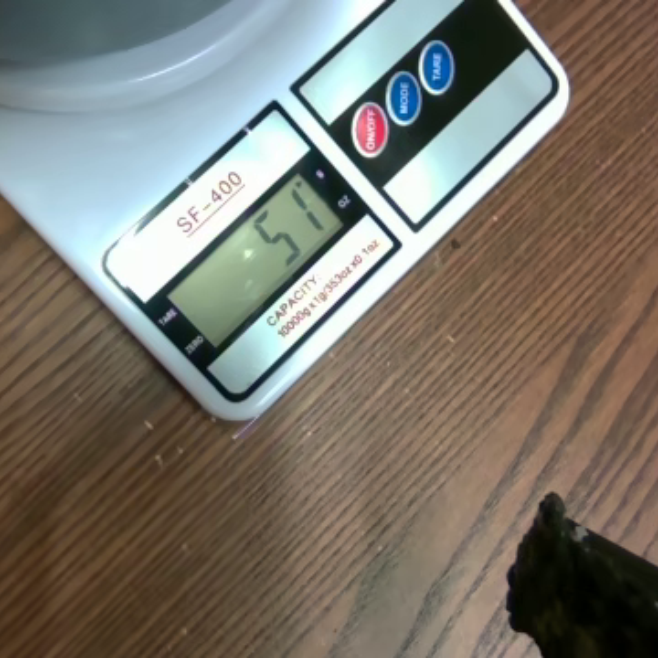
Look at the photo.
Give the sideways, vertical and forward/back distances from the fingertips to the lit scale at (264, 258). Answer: Right by 0.005 m / up by 0.017 m / forward by 0.087 m.
